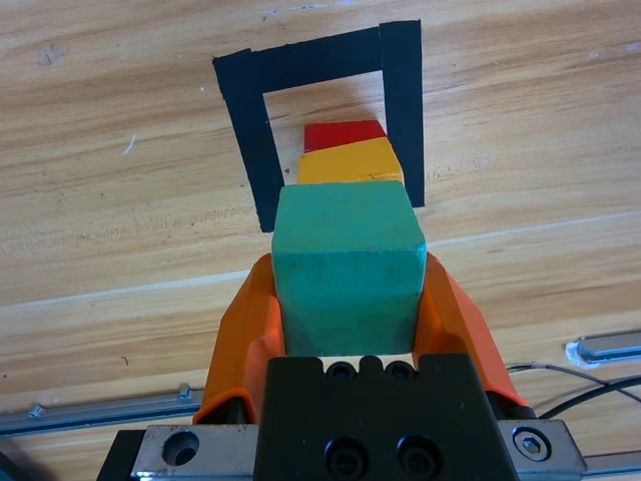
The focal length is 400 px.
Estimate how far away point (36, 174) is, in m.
0.225
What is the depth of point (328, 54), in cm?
19.4
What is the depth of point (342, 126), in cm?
20.6
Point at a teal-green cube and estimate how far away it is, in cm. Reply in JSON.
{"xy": [351, 250], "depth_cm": 10.4}
